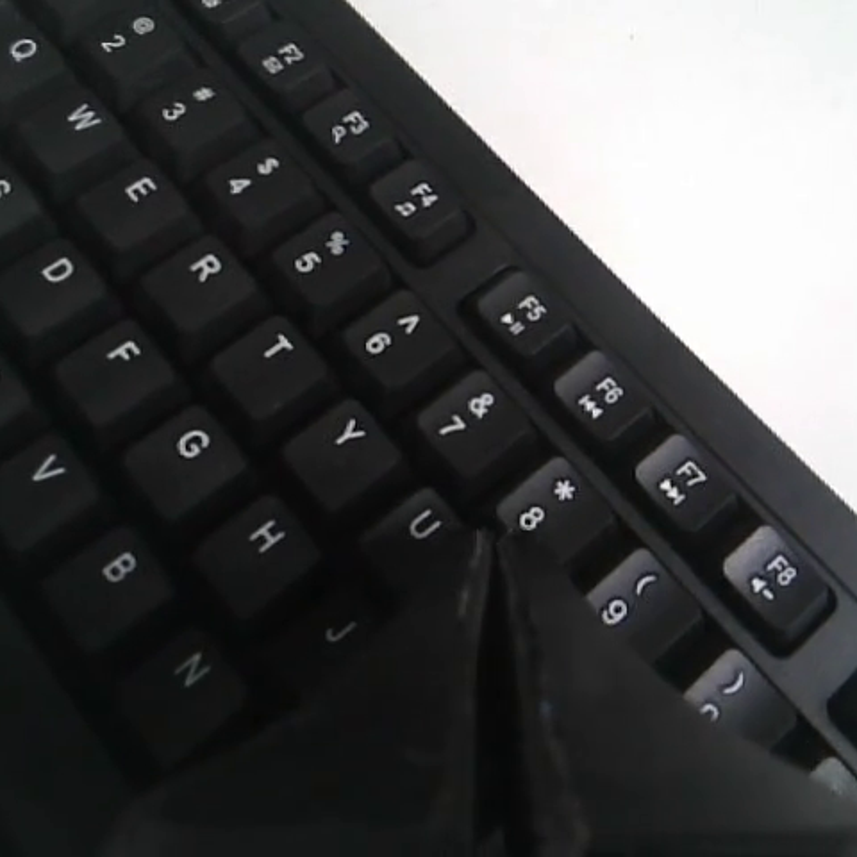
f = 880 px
left-right and up-down from the gripper's centerline to the keyboard @ x=254, y=334 ... left: 3.8 centimeters, up: 3.3 centimeters
the keyboard @ x=254, y=334 axial distance ahead of gripper ... 3.5 centimeters
